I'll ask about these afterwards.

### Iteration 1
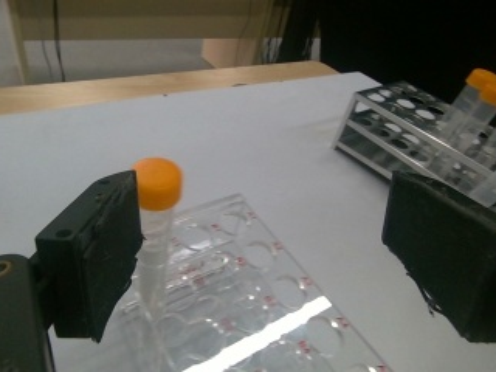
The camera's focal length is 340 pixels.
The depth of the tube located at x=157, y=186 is 12 cm.
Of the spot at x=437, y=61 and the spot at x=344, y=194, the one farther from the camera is the spot at x=437, y=61.

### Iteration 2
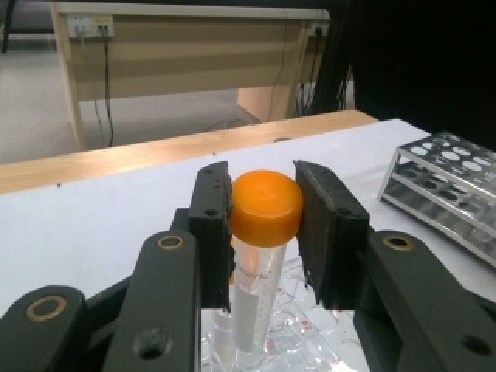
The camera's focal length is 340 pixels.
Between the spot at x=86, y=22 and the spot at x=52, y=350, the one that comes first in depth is the spot at x=52, y=350.
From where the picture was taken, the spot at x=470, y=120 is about 112 cm away.
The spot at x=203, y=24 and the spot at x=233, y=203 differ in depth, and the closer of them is the spot at x=233, y=203.

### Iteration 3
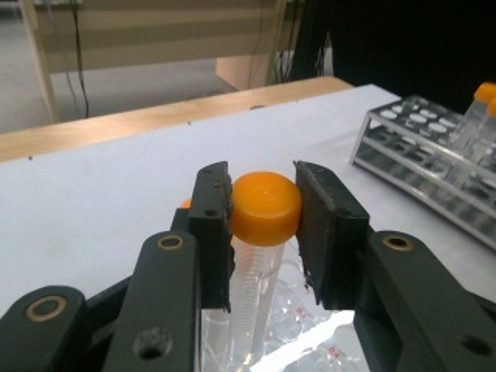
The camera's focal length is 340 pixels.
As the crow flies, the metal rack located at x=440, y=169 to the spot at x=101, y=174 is 36 cm.
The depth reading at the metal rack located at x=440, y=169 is 36 cm.
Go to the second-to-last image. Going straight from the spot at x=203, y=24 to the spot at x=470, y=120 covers 111 cm.
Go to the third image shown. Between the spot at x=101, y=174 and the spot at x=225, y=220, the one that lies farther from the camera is the spot at x=101, y=174.
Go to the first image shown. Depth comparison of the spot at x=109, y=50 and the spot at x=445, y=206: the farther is the spot at x=109, y=50.
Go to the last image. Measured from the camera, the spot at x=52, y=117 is 149 cm away.
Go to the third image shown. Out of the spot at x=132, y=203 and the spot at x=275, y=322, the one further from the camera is the spot at x=132, y=203.
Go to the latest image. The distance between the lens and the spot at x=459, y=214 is 35 cm.
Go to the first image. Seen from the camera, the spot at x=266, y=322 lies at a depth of 15 cm.
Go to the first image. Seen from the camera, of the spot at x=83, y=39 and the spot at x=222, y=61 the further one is the spot at x=222, y=61.
